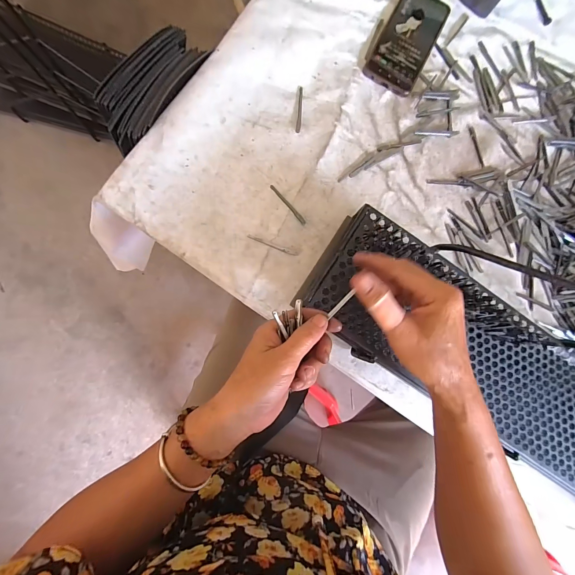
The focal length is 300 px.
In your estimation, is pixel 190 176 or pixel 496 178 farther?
pixel 496 178

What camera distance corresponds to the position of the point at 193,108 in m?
0.381

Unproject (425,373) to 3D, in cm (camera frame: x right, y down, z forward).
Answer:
(11.2, 7.0, 24.0)

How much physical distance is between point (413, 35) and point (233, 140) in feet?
1.028

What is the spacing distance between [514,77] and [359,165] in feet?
1.003

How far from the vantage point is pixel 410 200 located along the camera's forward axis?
420 mm

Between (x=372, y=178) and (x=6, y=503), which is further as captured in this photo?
(x=6, y=503)

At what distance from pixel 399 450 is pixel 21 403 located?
101.1 centimetres

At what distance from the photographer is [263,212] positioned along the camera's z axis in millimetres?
382

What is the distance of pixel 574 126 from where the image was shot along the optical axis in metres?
0.469

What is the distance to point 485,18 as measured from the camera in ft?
1.541

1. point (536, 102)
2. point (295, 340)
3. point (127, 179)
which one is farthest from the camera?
point (536, 102)

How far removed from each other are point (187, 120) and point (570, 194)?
0.578 meters

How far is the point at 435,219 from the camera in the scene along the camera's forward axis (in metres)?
0.424

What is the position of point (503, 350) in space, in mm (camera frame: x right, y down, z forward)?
(257, 75, 352)

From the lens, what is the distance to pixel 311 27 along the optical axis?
418 mm

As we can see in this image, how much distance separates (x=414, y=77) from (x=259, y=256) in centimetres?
34.9

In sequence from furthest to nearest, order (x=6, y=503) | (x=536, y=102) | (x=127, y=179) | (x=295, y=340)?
(x=6, y=503), (x=536, y=102), (x=127, y=179), (x=295, y=340)

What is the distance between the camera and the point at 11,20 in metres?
0.578

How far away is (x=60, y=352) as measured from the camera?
2.881 ft

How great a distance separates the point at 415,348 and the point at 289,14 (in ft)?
1.565

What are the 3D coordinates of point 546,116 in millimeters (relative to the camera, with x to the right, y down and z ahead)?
(408, -269, 466)

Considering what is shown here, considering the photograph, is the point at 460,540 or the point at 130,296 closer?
the point at 460,540
